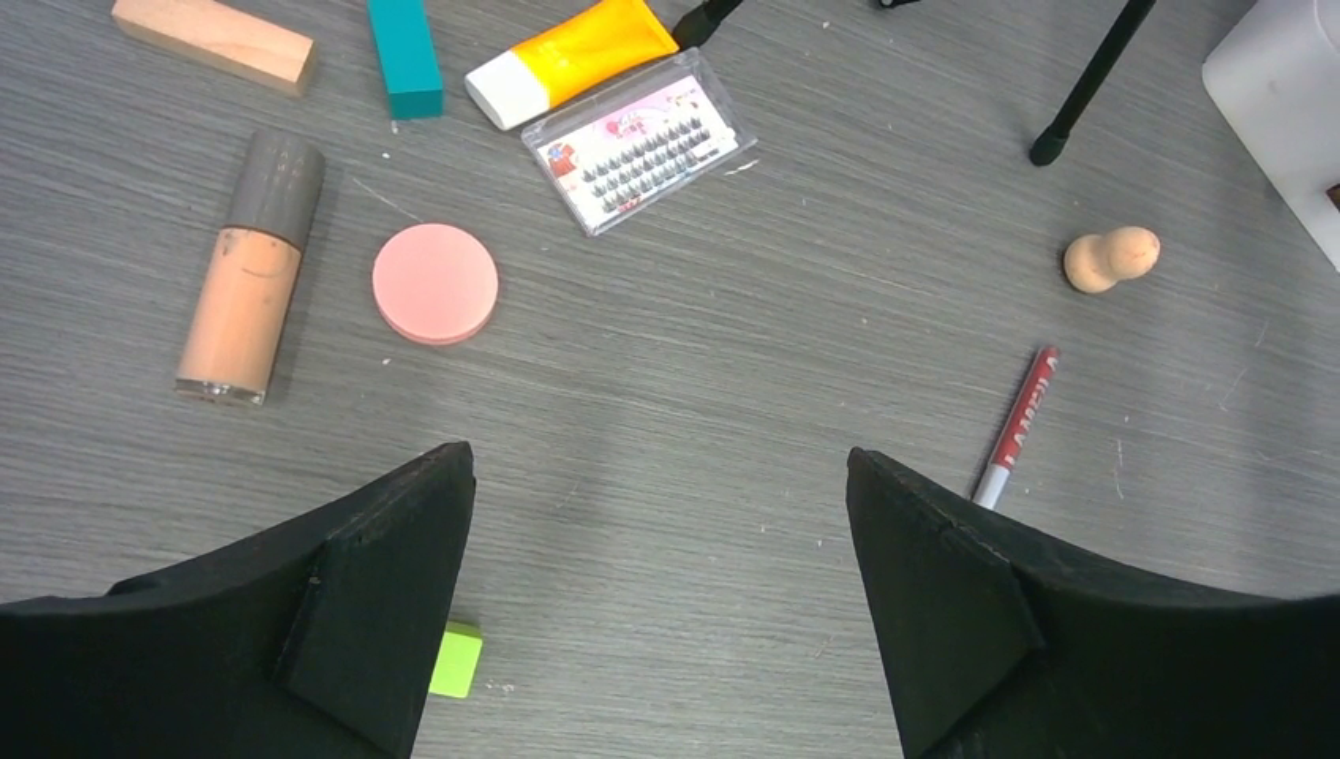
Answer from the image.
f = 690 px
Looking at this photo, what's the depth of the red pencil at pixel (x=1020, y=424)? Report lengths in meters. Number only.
0.412
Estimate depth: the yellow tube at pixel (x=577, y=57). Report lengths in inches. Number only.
13.7
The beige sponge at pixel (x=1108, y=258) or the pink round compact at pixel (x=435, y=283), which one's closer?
pink round compact
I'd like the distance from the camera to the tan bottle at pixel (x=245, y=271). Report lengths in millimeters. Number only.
275
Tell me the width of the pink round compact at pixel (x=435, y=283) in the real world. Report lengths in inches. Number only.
2.2
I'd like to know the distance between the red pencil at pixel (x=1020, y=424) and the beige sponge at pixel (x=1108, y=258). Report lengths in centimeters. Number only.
12.2
